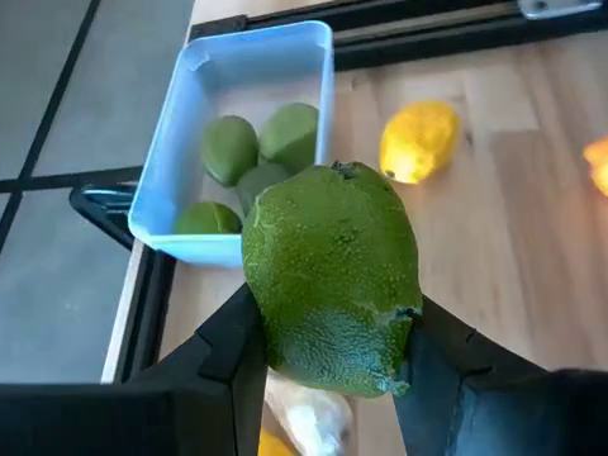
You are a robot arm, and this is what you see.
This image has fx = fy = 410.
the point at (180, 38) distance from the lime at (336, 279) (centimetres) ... 209
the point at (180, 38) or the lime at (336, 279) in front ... lime at (336, 279)
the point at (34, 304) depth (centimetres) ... 140
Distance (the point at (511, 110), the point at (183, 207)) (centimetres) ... 26
